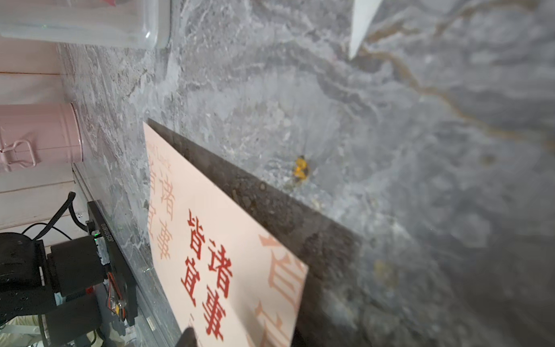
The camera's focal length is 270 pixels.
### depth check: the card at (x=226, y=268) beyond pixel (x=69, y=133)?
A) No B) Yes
A) No

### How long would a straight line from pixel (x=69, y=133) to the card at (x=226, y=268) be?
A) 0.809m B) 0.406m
B) 0.406m

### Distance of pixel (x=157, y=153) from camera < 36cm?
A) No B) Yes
B) Yes

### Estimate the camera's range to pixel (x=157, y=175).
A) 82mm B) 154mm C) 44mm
B) 154mm

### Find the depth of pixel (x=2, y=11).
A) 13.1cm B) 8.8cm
B) 8.8cm

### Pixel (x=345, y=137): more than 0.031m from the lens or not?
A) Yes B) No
A) Yes

